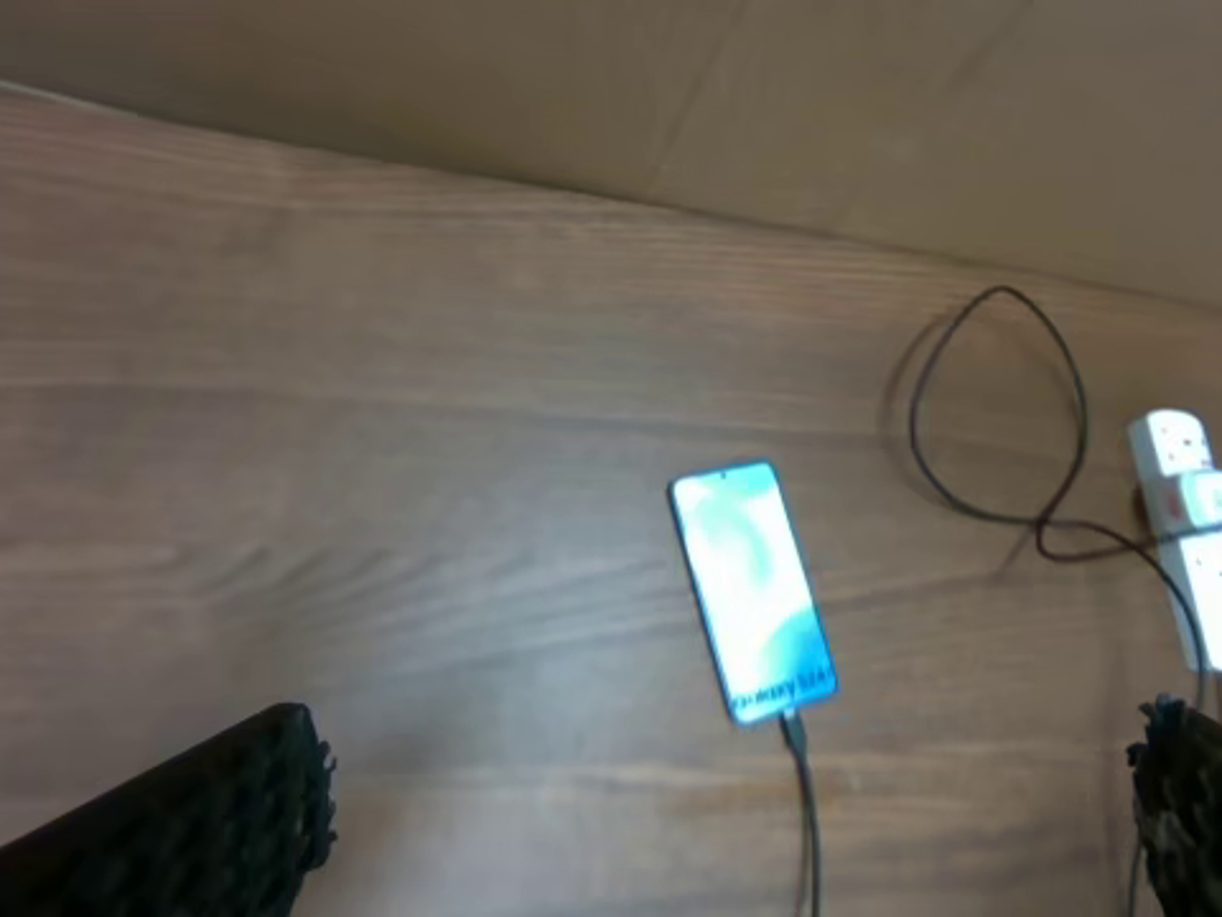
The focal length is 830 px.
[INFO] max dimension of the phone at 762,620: 0.157 meters
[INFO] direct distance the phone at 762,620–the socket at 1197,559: 0.369 meters
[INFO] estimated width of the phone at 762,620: 0.071 meters
